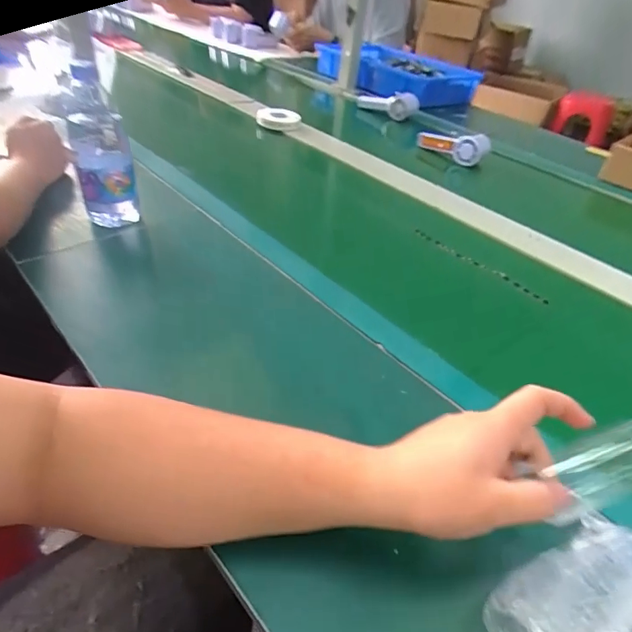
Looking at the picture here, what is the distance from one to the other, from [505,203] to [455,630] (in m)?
0.94

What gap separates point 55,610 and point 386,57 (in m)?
1.41

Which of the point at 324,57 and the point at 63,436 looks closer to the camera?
the point at 63,436

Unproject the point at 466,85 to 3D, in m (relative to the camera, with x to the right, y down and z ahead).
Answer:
(0.417, -0.637, 1.292)

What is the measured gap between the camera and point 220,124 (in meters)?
1.10

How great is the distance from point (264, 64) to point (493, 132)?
0.71 meters

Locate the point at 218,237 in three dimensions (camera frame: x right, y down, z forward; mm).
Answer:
(-133, -107, 638)

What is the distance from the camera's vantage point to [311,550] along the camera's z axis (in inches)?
13.53

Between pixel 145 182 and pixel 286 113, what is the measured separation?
1.310ft

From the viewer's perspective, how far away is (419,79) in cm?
123.0

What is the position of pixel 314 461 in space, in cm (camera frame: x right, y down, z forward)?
(-0.1, 9.5, 30.6)

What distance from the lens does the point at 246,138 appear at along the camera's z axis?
107.5cm

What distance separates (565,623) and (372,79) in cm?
143.5

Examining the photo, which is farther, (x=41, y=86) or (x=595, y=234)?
(x=595, y=234)

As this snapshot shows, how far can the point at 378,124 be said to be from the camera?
1.25 meters

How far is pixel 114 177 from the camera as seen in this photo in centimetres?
59.2

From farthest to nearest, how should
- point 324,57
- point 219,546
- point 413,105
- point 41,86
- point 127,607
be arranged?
point 324,57 > point 413,105 > point 41,86 > point 127,607 > point 219,546

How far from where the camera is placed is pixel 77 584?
0.40m

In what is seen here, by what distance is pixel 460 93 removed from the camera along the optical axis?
1.34 metres

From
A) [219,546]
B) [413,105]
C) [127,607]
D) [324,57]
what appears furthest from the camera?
[324,57]

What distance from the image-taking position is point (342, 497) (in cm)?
30.2

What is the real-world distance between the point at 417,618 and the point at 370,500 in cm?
9.3

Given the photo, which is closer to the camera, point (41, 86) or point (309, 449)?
point (309, 449)
